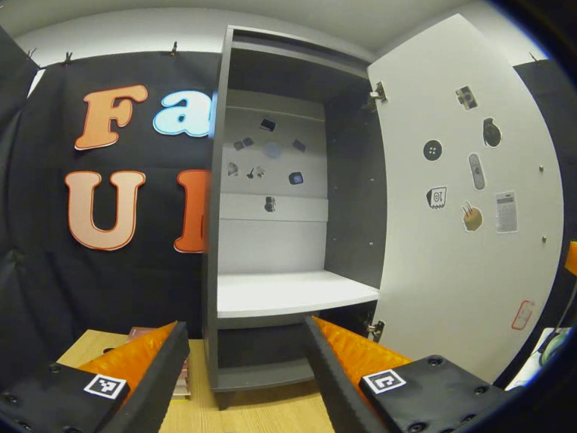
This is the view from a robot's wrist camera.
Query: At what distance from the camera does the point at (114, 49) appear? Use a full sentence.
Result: The estimated depth of the point at (114, 49) from the camera is 635 millimeters.
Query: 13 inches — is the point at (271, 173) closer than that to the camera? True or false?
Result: False
